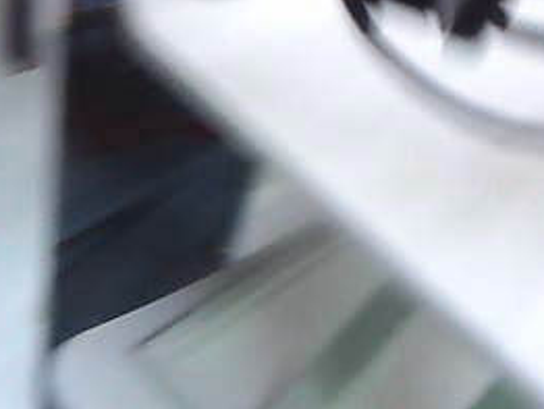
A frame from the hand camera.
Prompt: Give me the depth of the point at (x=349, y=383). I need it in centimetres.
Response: Maybe 78.0 centimetres.

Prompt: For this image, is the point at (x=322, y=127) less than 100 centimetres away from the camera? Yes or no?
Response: Yes

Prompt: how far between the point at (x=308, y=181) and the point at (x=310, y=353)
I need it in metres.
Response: I get 0.426 metres.

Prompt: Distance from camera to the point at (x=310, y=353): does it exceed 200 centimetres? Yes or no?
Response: No

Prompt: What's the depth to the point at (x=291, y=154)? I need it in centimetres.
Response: The point at (x=291, y=154) sits about 47.7 centimetres away.

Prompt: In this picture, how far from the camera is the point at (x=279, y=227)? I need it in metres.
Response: Its depth is about 1.089 metres.

